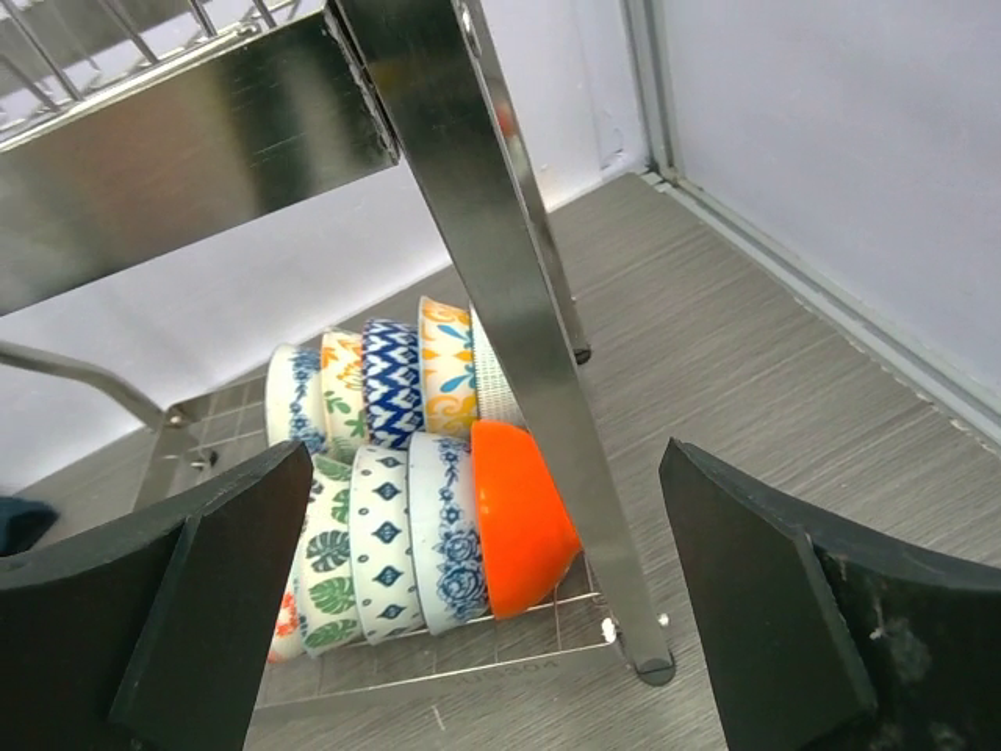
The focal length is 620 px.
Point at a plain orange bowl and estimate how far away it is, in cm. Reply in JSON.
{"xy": [529, 543], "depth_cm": 31.1}
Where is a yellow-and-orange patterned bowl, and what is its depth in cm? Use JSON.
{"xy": [449, 410], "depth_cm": 39.2}
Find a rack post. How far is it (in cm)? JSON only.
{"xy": [426, 50], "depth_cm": 10.8}
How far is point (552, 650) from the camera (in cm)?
38.3
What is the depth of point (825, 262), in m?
0.55
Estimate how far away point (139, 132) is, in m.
0.11
